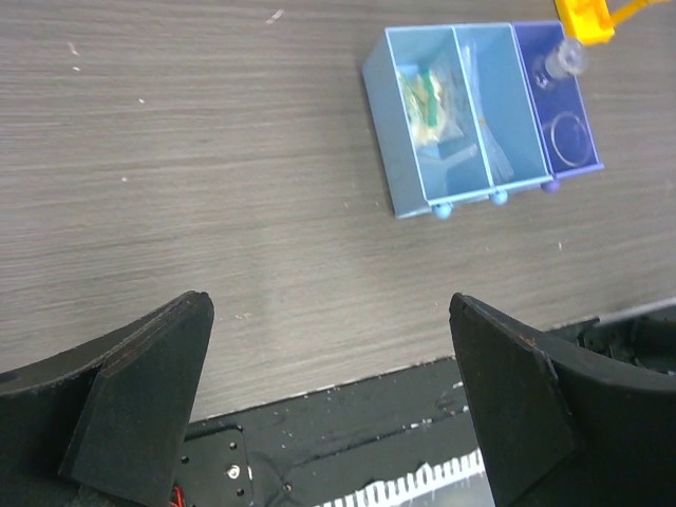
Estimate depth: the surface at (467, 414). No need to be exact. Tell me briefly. I'd say 44 cm.
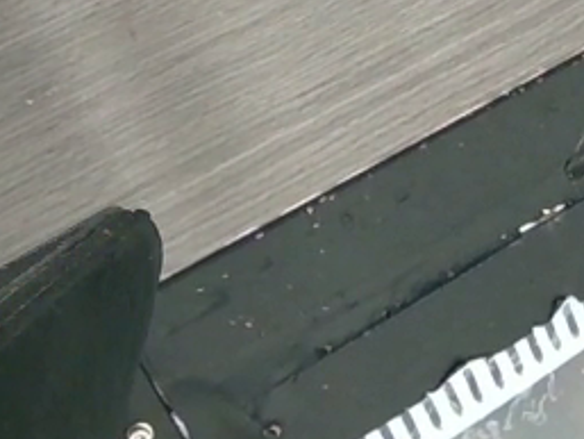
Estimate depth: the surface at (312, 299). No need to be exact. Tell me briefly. I'd say 38 cm.
